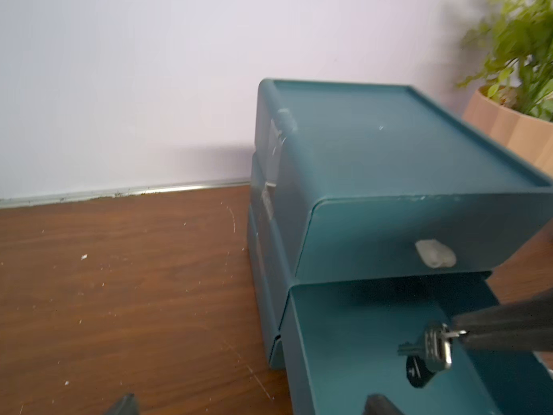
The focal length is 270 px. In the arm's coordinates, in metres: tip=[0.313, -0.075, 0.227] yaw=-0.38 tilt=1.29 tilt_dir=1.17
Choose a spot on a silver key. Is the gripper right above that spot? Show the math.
Silver key: pixel (436, 351)
Where the gripper would land: below the image
Offset right in the image ≈ 0.097 m
Offset up in the image ≈ 0.031 m
Image right, in the arm's axes = (cos(yaw), sin(yaw)) = (cos(-0.38), sin(-0.38)) = (0.929, -0.371)
Image up, in the arm's axes = (-sin(yaw), cos(yaw)) = (0.371, 0.929)
Move = offset right × image right + offset up × image up = 0.097 × (0.929, -0.371) + 0.031 × (0.371, 0.929) = (0.102, -0.007) m
Target = tip + move = (0.313, -0.075) + (0.102, -0.007) = (0.415, -0.082) m
Distance to move = √(0.102² + (-0.007)²) = 0.102 m
Lined up (within 0.02 m)? 0.102 ≥ 0.02, so no
